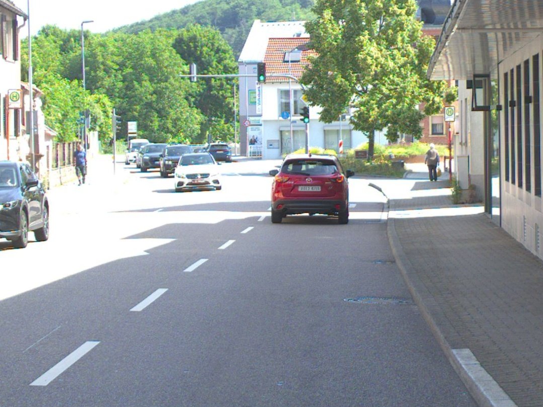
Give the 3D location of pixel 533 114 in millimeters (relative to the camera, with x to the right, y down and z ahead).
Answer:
(4296, -1458, 28250)

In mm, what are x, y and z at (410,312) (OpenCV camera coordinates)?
(1447, 1136, 18037)

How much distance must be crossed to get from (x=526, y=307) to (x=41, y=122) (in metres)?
47.7

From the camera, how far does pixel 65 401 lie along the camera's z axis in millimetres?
11251

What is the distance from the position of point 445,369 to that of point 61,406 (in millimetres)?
3407

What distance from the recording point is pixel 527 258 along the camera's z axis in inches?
953

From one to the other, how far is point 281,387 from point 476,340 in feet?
9.05

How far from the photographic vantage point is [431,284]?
20.7 metres

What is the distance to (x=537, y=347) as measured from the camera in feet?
44.6

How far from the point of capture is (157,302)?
1885 centimetres

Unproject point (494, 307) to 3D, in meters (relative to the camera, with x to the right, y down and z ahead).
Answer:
(2.23, 1.04, 17.28)

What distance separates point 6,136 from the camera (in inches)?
2124

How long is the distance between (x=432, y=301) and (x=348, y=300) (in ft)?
4.25

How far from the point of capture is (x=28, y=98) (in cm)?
5655

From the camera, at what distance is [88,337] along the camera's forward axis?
15.3 m

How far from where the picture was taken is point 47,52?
7363 cm
